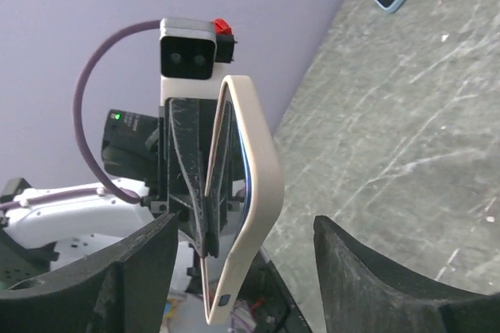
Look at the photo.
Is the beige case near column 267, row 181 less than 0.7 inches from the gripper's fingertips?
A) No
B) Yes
A
